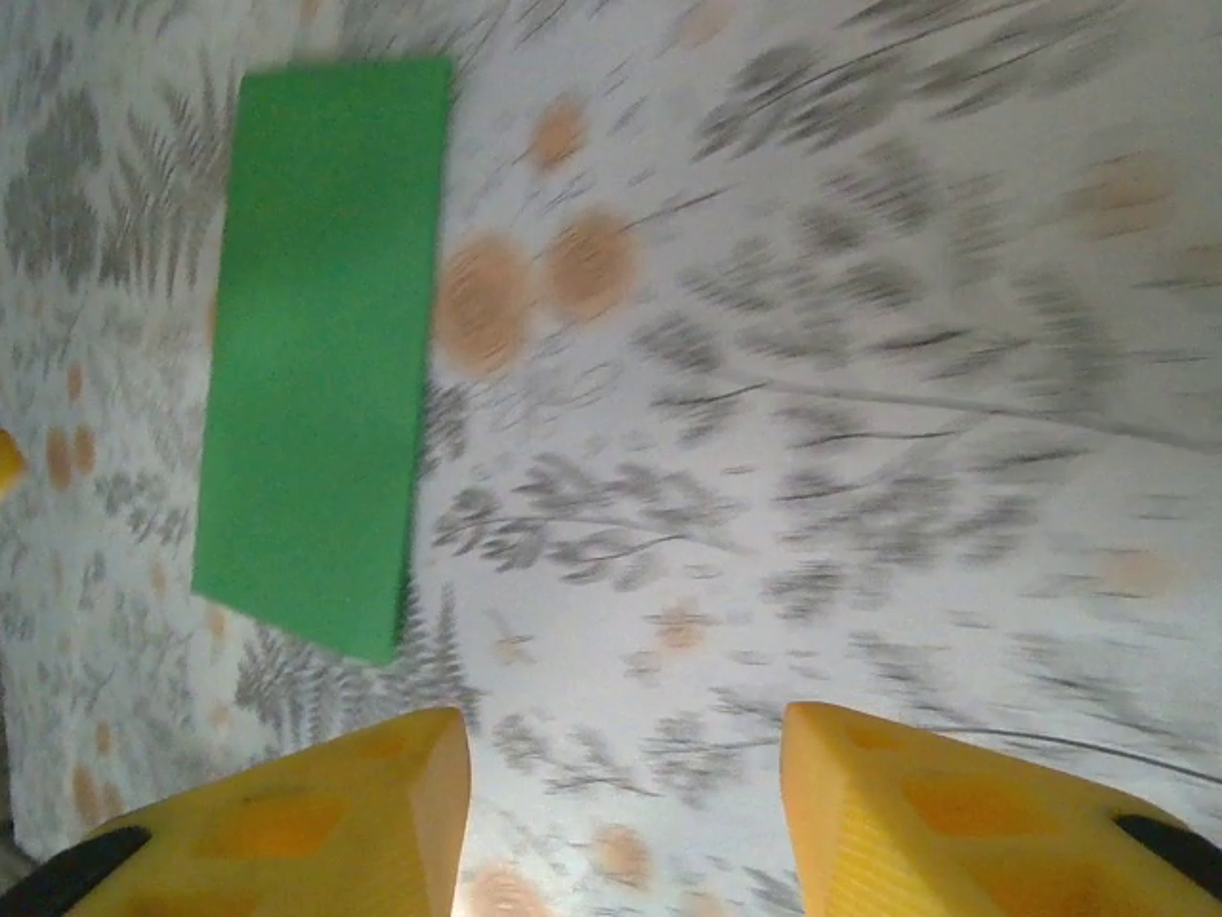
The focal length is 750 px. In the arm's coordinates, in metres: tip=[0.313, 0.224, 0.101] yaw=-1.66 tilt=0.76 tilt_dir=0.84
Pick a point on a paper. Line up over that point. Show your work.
Paper: pixel (325, 344)
Going straight down, the gripper lands at: (862, 612)
Gap right in the picture ≈ -0.178 m
Gap up in the picture ≈ 0.074 m
Picture right, in the arm's axes = (cos(yaw), sin(yaw)) = (cos(-1.66), sin(-1.66)) = (-0.089, -0.996)
Picture up, in the arm's axes = (-sin(yaw), cos(yaw)) = (0.996, -0.089)
Move = gap right · picture right + gap up · picture up = -0.178 · (-0.089, -0.996) + 0.074 · (0.996, -0.089) = (0.090, 0.171) m
Goal = tip + move = (0.313, 0.224) + (0.090, 0.171) = (0.403, 0.395) m
Distance to move = √(0.090² + 0.171²) = 0.193 m
Already lined up (within 0.02 m)? 0.193 ≥ 0.02, so no
